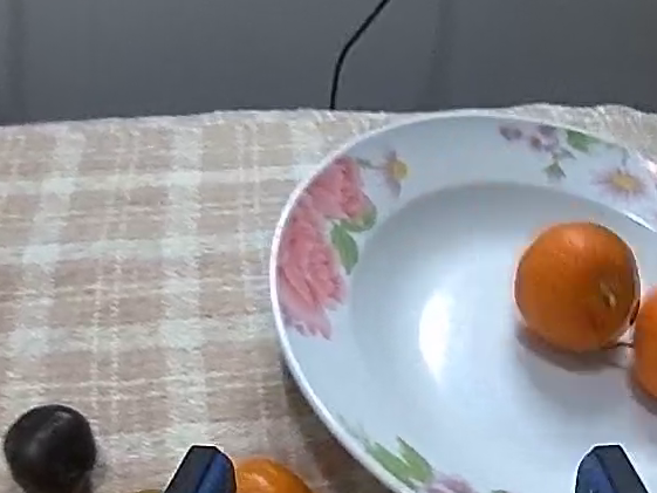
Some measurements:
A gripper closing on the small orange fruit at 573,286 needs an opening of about 4 centimetres.
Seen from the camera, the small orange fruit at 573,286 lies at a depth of 20 centimetres.
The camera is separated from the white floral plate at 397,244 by 23 centimetres.
